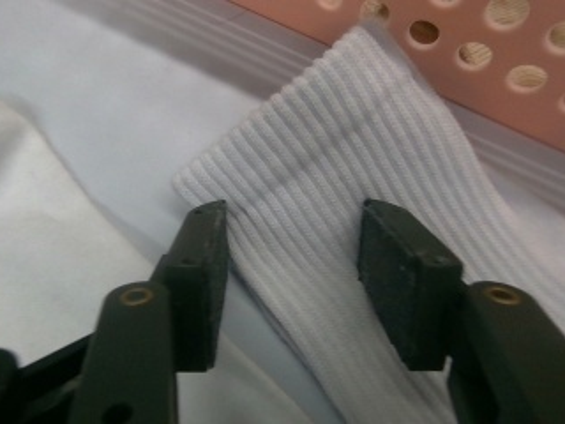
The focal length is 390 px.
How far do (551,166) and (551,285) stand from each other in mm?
51

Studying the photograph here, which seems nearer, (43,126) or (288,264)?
(288,264)

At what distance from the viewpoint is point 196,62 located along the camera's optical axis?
13.3 cm

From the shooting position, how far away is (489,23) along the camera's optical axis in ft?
0.322

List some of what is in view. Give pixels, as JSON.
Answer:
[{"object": "ribbed band", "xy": [350, 177]}]

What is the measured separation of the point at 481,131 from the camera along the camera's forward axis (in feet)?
0.421

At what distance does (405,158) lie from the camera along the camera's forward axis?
0.312 ft

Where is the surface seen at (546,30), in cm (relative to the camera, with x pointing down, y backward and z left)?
(-4.3, -9.3, -6.2)

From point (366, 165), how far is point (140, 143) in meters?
0.072

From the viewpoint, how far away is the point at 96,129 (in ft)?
0.403

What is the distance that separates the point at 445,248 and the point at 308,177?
0.036 meters

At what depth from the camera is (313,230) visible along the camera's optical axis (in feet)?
0.312

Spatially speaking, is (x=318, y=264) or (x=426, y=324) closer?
(x=426, y=324)

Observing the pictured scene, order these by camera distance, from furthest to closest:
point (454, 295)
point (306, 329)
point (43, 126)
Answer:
point (43, 126) > point (306, 329) > point (454, 295)

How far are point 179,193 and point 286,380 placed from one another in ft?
0.190

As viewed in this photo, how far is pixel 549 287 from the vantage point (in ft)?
0.305

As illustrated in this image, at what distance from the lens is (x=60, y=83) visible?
128mm

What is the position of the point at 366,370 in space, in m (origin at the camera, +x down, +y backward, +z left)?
(0.036, -0.088, -0.019)
